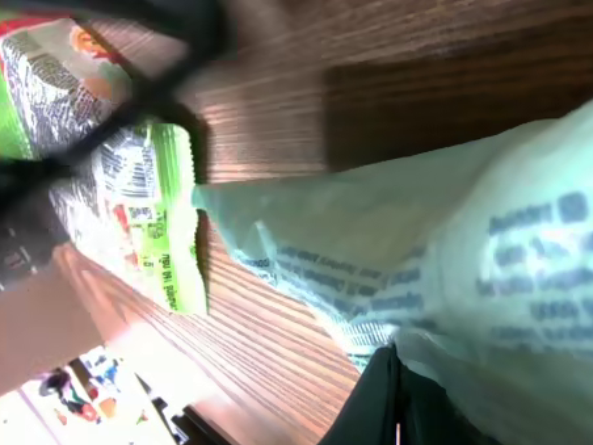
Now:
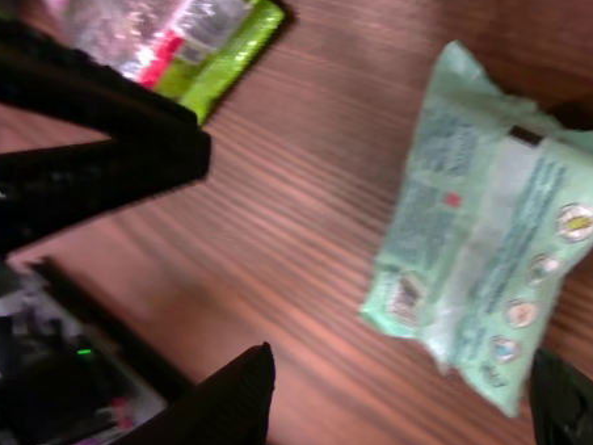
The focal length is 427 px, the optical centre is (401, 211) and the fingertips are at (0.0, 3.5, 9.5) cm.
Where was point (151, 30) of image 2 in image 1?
[95, 207]
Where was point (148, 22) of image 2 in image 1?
[91, 201]
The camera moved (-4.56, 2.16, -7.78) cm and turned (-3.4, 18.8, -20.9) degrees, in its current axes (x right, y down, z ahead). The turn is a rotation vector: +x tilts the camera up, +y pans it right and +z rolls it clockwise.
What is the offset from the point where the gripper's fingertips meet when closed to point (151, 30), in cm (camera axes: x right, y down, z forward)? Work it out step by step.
Match in image 1: (95, 207)
Lens distortion: small
Corrected for the turn = (95, 207) rotated by (3.4, -18.8, 20.9) degrees = (-158, -10)
Disparity in x = -158 - 151 = -309 px
Pixels from centre = -158 - 401 = -559 px
Depth = (focal length × move right - pixels from centre × move ahead) / disparity = (427 × (-4.56) - (-559) × (-7.78)) / (-309) = (-1947.12 - 4349.02) / (-309) = -6296.14 / (-309) = 20.4 cm
Right of the camera ≈ -12.1 cm
Down from the camera ≈ -8.7 cm
Offset = (right, down, depth) - fingertips = (-12.1, -8.7, 20.4) - (0.0, 3.5, 9.5) = (-12.1, -12.2, 10.9) cm
Between the fingers? no
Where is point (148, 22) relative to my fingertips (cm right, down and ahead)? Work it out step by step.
Match in image 1: (91, 201)
Lens distortion: small
Corrected for the turn = (91, 201) rotated by (3.4, -18.8, 20.9) degrees = (-163, -21)
Disparity in x = -163 - 148 = -311 px
Pixels from centre = -163 - 401 = -564 px
Depth = (focal length × move right - pixels from centre × move ahead) / disparity = (427 × (-4.56) - (-564) × (-7.78)) / (-311) = (-1947.12 - 4387.92) / (-311) = -6335.04 / (-311) = 20.4 cm
Right of the camera = (x - centre x) × depth / focal length = (148 - 401) × 20.4 / 427 = -12.1 cm
Down from the camera = (y - centre y) × depth / focal length = (22 - 211) × 20.4 / 427 = -9.0 cm
Offset = (right, down, depth) - fingertips = (-12.1, -9.0, 20.4) - (0.0, 3.5, 9.5) = (-12.1, -12.5, 10.9) cm
Between the fingers? no
